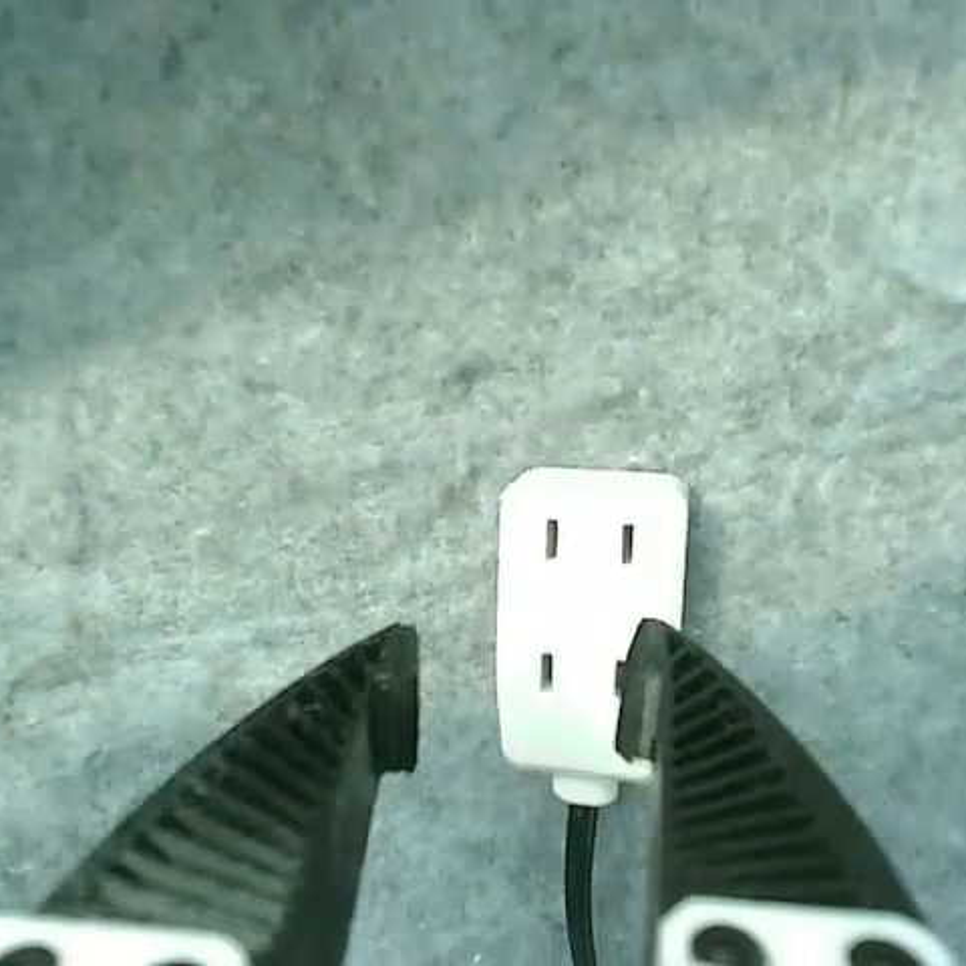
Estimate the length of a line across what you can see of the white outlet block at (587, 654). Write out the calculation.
Real size ≈ 5.9 cm
Edges: (580, 803), (596, 469)
Size in pixels = √((596 − 580)² + (803 − 469)²) = 334 px
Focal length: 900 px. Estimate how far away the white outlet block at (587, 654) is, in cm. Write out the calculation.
Depth = focal length × real size ÷ size in pixels = 900 × 5.9 ÷ 334 = 15.9 cm
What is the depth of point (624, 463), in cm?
16.1
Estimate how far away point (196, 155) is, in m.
0.163
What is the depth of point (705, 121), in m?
0.152
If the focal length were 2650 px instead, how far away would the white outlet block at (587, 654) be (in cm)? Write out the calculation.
Depth = focal length × real size ÷ size in pixels = 2650 × 5.9 ÷ 334 = 46.8 cm
